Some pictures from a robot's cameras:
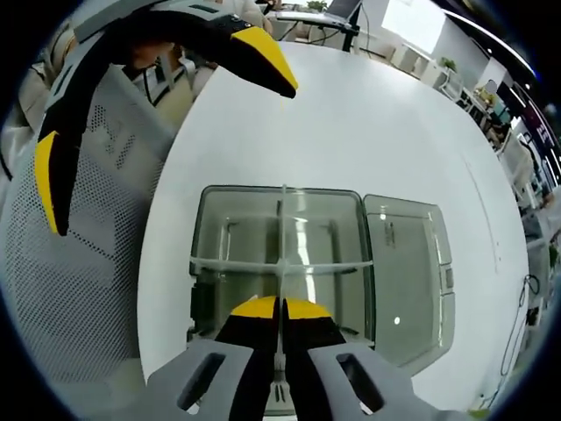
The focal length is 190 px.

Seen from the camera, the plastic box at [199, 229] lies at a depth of eleven centimetres.
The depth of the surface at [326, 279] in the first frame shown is fifteen centimetres.
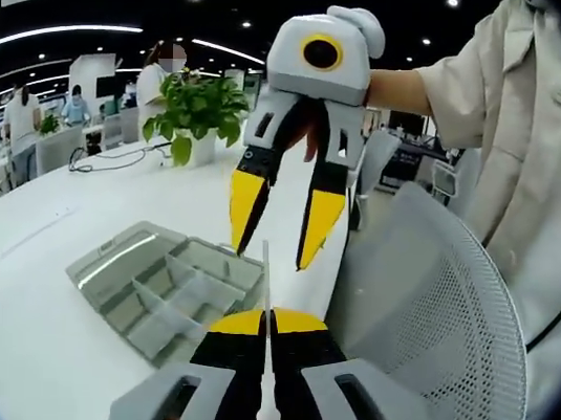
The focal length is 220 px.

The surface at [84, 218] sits thirty-four centimetres from the camera.
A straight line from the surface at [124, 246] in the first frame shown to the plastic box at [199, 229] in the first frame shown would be thirteen centimetres long.
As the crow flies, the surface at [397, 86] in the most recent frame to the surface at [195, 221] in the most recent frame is forty centimetres.
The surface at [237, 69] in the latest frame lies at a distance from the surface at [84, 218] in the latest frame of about five hundred sixty-seven centimetres.
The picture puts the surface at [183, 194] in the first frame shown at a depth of seventeen centimetres.
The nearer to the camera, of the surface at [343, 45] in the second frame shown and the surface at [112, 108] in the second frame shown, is the surface at [343, 45] in the second frame shown.
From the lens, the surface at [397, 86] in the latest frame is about twenty-two centimetres away.
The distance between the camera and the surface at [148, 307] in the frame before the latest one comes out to twelve centimetres.
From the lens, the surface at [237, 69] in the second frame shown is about four hundred seventy centimetres away.
